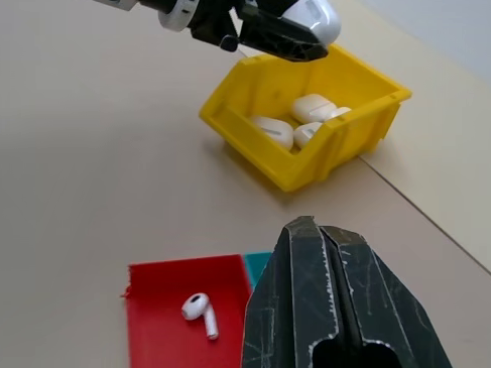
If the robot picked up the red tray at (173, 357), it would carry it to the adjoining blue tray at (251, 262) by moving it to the right in the frame.
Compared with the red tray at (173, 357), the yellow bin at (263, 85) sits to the right in the photo.
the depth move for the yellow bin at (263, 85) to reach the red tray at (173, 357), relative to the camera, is closer
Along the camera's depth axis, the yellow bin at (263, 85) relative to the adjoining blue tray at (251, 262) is farther.
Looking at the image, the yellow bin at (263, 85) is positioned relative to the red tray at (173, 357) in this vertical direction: up.
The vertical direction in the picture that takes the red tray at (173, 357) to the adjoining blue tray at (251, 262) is up.
